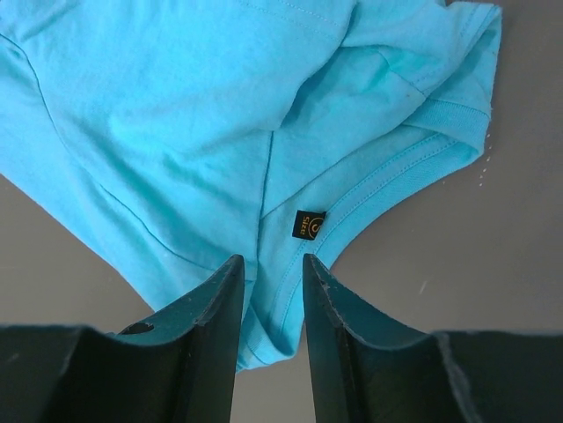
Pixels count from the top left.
Report the 3D vector pointing from the gripper's fingertips to the black size label. Axes: x right, y down, z forward. Units: centimeters.
(1.9, -1.4, 5.1)
